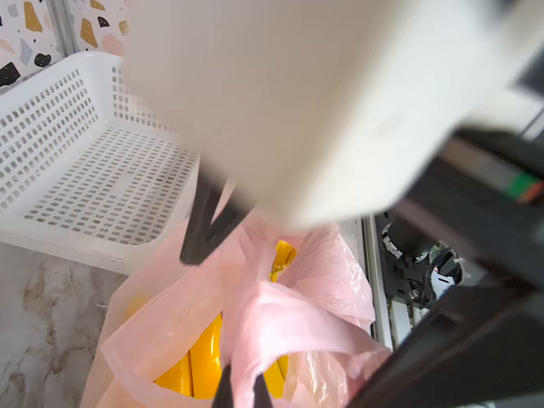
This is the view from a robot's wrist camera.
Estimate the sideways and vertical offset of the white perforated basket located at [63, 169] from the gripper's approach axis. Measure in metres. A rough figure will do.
It's 0.27 m to the left and 0.04 m down in the gripper's frame.

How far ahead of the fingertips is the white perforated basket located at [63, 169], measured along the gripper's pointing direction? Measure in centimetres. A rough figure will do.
35 cm in the pointing direction.

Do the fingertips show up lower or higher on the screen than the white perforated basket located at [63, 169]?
In the image, the fingertips appear lower than the white perforated basket located at [63, 169].

